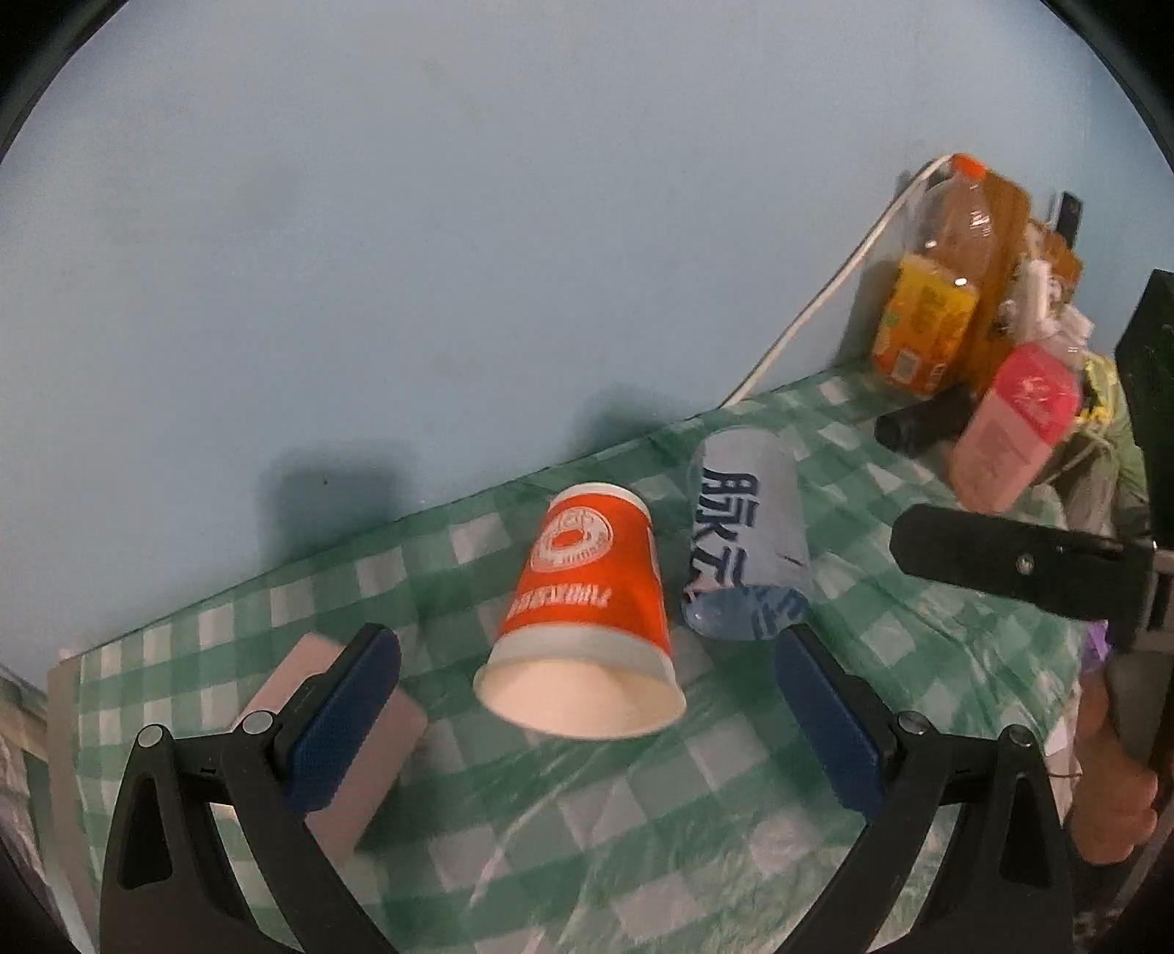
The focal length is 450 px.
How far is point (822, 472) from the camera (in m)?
0.30
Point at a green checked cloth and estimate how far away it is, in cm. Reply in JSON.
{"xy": [698, 836], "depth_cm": 16.2}
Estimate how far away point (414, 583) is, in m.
0.25
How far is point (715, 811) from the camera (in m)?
0.17
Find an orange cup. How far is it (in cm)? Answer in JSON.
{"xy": [580, 664], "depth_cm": 14.7}
